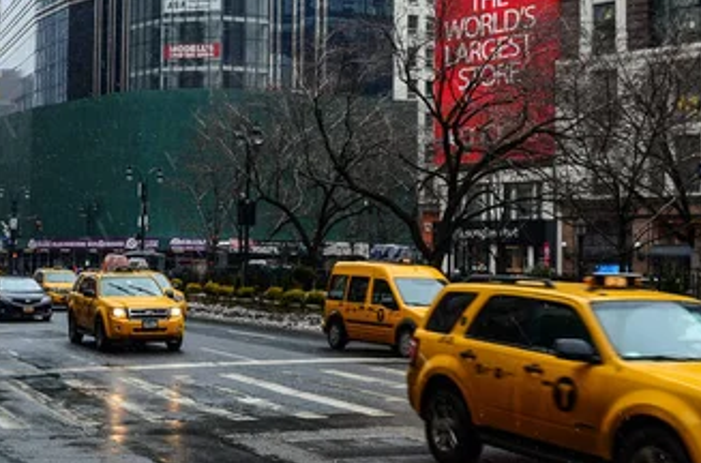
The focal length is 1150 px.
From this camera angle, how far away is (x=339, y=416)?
14462 mm

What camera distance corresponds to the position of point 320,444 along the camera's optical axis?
12.2m

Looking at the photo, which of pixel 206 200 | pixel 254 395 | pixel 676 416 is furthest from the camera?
pixel 206 200

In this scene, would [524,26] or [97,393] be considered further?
[524,26]

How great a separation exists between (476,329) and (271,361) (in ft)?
40.1

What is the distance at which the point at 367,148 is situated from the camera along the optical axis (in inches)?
1629

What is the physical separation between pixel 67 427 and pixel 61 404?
224 cm

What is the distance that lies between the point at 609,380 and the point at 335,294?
17.5 meters

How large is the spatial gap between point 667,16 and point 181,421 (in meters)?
30.1

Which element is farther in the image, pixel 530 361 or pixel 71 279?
pixel 71 279

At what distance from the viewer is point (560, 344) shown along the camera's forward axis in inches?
364

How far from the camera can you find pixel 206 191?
72.5 meters

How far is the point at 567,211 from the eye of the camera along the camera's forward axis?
48.1m

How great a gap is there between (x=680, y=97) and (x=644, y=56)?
9.18ft

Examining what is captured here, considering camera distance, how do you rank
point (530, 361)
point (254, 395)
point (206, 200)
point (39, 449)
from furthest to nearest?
point (206, 200), point (254, 395), point (39, 449), point (530, 361)

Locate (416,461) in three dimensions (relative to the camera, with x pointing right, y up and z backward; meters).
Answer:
(0.63, -2.21, -11.24)

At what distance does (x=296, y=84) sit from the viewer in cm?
4685

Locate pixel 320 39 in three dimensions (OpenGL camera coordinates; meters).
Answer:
(-1.10, 7.06, -42.15)

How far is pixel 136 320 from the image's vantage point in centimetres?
2382

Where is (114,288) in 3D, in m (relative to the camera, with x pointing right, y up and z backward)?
(-5.16, -1.25, -25.00)

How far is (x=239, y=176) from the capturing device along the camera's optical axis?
2202 inches

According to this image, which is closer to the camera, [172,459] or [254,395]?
[172,459]

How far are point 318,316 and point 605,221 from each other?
13.6m
